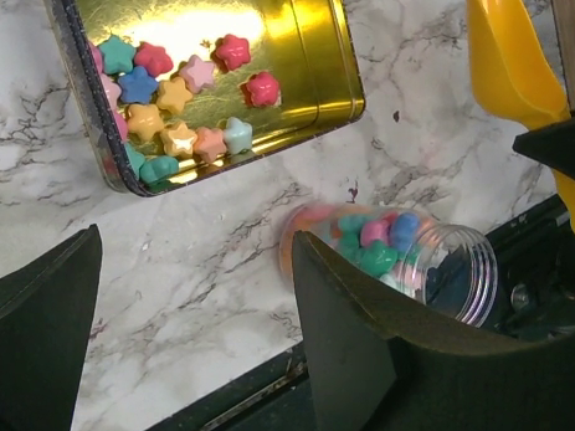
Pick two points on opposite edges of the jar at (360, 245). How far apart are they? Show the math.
Physical span ≈ 13.4 cm
Opposite edges: (285, 227), (497, 280)
Apparent span = sqrt((497 - 285)^2 + (280 - 227)^2) = 219 px
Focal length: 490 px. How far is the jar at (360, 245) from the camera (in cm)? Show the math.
Depth = focal length * physical span / apparent span = 490 * 13.4 / 219 = 30.0 cm
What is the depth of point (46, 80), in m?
0.281
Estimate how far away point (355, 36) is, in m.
0.389
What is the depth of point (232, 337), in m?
0.342
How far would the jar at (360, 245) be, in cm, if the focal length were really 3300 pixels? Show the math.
Depth = focal length * physical span / apparent span = 3300 * 13.4 / 219 = 201.9 cm
